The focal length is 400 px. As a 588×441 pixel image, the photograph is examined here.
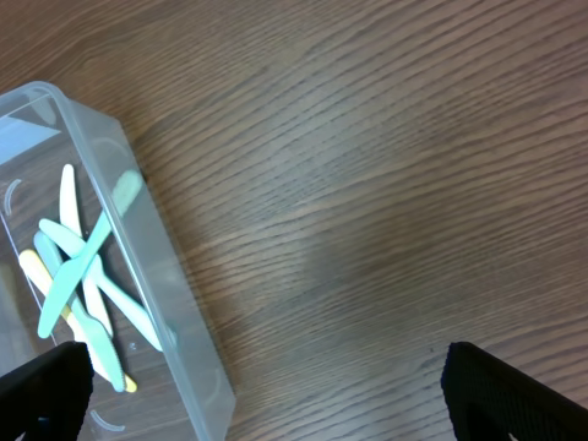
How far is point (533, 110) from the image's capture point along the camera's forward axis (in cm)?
32.0

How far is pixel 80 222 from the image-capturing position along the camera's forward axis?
364 mm

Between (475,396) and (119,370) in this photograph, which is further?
(119,370)

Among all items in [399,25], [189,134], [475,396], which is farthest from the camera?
[189,134]

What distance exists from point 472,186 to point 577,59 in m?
0.118

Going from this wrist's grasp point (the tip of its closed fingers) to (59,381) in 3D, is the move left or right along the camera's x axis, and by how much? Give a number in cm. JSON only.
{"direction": "left", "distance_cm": 4.0}

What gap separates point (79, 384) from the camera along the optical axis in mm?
87

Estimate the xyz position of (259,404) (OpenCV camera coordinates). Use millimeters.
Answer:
(-33, 172, 368)

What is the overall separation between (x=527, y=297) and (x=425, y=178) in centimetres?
12.5

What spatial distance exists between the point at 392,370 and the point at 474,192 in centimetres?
16.5

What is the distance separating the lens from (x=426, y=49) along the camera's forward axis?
32.4cm

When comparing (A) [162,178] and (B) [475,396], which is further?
(A) [162,178]

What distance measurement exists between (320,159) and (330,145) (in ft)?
0.048

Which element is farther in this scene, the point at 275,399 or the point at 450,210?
the point at 275,399

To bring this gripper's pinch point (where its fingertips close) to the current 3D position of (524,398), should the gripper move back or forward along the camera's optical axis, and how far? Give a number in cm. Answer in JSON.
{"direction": "back", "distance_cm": 2.4}

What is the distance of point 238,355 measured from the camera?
0.366m

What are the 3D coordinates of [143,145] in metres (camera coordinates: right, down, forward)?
(-0.139, -0.070, 0.357)

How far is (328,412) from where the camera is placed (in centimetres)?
36.1

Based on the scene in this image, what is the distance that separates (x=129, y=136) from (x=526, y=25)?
339 mm

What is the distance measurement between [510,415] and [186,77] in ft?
1.131

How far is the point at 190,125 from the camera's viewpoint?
1.150 ft

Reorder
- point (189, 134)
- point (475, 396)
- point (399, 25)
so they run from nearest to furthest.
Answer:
point (475, 396) < point (399, 25) < point (189, 134)

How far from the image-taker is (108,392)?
1.256 ft

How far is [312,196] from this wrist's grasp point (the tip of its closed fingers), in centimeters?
25.7

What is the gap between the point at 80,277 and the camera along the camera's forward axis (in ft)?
1.156

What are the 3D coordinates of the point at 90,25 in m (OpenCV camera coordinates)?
(-0.190, -0.182, 0.352)

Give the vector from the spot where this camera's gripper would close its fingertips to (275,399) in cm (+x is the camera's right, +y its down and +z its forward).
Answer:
(-1.0, 13.1, 27.2)
